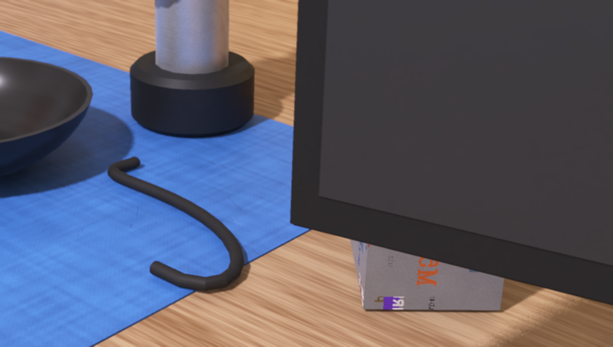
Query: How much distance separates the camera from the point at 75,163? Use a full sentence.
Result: The camera is separated from the point at 75,163 by 56.0 cm.
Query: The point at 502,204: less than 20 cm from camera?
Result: Nope
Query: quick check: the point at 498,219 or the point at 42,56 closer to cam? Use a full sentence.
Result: From the camera's viewpoint, the closer of the point at 498,219 and the point at 42,56 is the point at 498,219.
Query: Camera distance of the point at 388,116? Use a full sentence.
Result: Measured from the camera, the point at 388,116 is 27.6 cm away.
